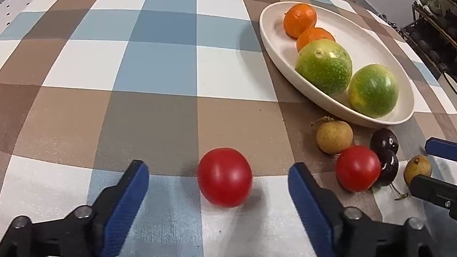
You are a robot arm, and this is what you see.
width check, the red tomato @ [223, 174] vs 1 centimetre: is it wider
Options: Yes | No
Yes

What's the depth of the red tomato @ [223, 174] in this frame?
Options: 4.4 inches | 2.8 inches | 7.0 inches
4.4 inches

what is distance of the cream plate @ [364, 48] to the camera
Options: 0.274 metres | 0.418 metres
0.274 metres

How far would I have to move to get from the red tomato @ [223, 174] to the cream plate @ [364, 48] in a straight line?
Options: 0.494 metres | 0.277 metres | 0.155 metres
0.277 metres

